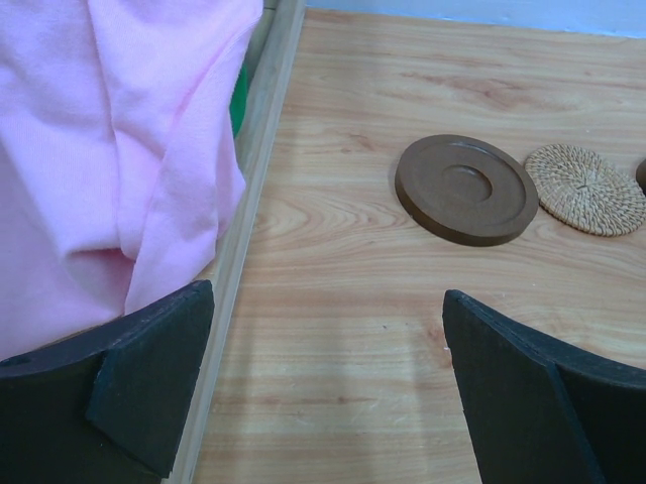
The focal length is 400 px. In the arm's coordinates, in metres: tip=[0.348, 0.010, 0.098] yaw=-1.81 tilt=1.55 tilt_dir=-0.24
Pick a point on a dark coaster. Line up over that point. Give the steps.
Dark coaster: pixel (462, 189)
Going straight down, the gripper lands at: (316, 376)
Error right in the picture ≈ 0.107 m
Error up in the picture ≈ 0.149 m
Picture right, in the arm's axes = (cos(yaw), sin(yaw)) = (cos(-1.81), sin(-1.81)) = (-0.237, -0.972)
Picture up, in the arm's axes = (-sin(yaw), cos(yaw)) = (0.972, -0.237)
Move = error right × picture right + error up × picture up = 0.107 × (-0.237, -0.972) + 0.149 × (0.972, -0.237) = (0.119, -0.139) m
New position = tip + move = (0.348, 0.010) + (0.119, -0.139) = (0.467, -0.129) m
Distance to move = √(0.119² + (-0.139)²) = 0.183 m
Lined up already (within 0.02 m)? 0.183 ≥ 0.02, so no
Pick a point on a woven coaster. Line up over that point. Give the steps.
Woven coaster: pixel (593, 197)
Going straight down, the gripper lands at: (316, 376)
Error right in the picture ≈ 0.216 m
Error up in the picture ≈ 0.153 m
Picture right, in the arm's axes = (cos(yaw), sin(yaw)) = (cos(-1.81), sin(-1.81)) = (-0.237, -0.972)
Picture up, in the arm's axes = (-sin(yaw), cos(yaw)) = (0.972, -0.237)
Move = error right × picture right + error up × picture up = 0.216 × (-0.237, -0.972) + 0.153 × (0.972, -0.237) = (0.098, -0.246) m
New position = tip + move = (0.348, 0.010) + (0.098, -0.246) = (0.446, -0.236) m
Distance to move = √(0.098² + (-0.246)²) = 0.265 m
Lined up already (within 0.02 m)? 0.265 ≥ 0.02, so no
